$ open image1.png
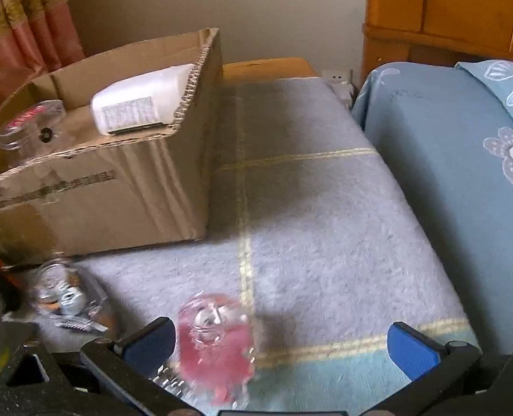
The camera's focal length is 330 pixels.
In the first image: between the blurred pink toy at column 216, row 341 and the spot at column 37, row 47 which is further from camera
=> the spot at column 37, row 47
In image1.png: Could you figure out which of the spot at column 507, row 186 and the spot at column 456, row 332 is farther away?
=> the spot at column 507, row 186
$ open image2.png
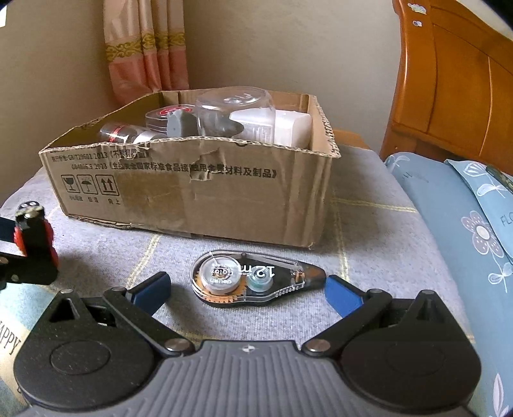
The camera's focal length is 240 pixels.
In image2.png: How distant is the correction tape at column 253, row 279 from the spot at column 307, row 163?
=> 76 mm
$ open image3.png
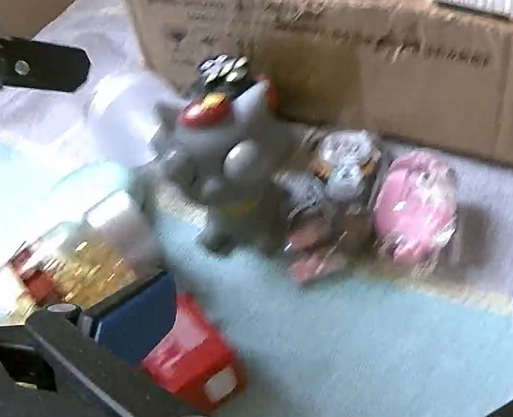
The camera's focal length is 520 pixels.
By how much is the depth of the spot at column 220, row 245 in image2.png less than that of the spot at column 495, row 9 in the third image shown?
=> 111 mm
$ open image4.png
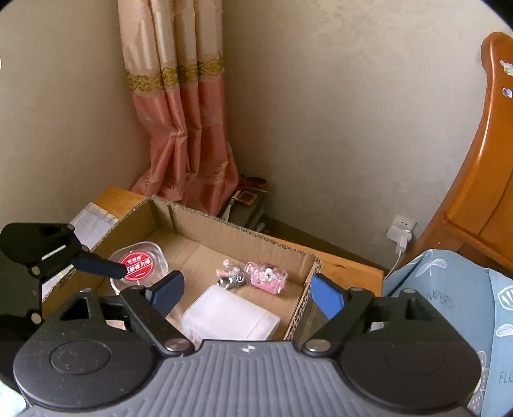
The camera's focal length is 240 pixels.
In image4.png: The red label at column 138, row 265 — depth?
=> 258 mm
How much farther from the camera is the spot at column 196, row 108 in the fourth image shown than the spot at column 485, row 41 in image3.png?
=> 377 mm
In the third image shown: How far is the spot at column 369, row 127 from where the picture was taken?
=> 269 mm
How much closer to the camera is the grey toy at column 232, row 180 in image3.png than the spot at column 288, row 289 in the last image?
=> 85 mm
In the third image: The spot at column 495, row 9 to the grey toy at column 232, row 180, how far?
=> 210 mm
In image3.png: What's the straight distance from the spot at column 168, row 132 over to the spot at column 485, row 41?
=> 138 mm
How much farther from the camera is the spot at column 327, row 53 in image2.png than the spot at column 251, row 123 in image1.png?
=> 356 mm
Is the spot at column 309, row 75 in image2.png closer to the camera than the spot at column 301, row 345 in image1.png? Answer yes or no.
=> no
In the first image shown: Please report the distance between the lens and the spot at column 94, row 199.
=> 165 mm
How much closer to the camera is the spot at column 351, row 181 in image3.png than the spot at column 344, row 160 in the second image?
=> 64 mm
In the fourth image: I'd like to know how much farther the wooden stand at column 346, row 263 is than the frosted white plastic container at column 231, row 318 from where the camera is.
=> 118 mm
